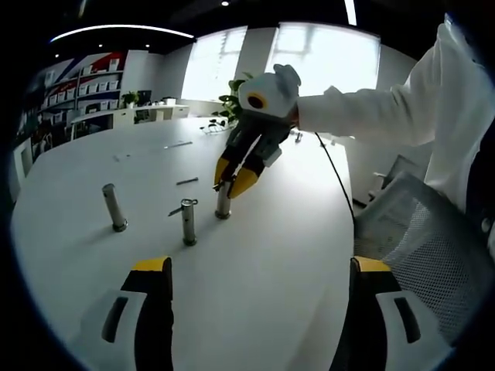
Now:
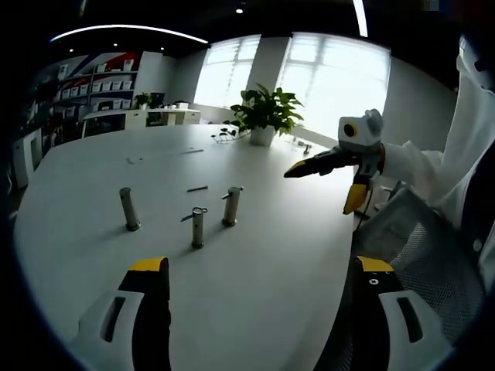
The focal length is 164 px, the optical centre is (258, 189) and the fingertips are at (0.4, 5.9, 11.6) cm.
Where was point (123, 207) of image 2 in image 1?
[107, 206]
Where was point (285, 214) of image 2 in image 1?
[281, 203]
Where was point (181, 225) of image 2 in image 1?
[170, 220]
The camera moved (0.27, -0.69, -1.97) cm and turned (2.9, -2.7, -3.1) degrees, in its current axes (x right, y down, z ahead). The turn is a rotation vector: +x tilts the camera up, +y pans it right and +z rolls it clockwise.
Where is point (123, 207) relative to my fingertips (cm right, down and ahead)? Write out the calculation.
Same point in image 1: (107, 206)
Lens distortion: too large to triangulate
Estimated depth ≈ 17.5 cm
Right of the camera ≈ -19.3 cm
Down from the camera ≈ 2.7 cm
Offset = (right, down, depth) − fingertips = (-19.3, 2.7, 17.5) − (0.4, 5.9, 11.6) = (-19.7, -3.2, 5.9) cm
Would the fingertips close on that exact spot? no
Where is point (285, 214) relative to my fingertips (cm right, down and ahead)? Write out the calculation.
Same point in image 1: (281, 203)
Lens distortion: small
Corrected for the turn = (281, 203) rotated by (-2.9, 2.7, 3.1) degrees = (288, 213)
Shift in x = 288 − 285 = 3 px, too small to triangulate
Estimated depth ≈ 34.3 cm
Right of the camera ≈ 5.9 cm
Down from the camera ≈ 5.4 cm
Offset = (right, down, depth) − fingertips = (5.9, 5.4, 34.3) − (0.4, 5.9, 11.6) = (5.5, -0.5, 22.7) cm
Would the fingertips close on that exact spot? no
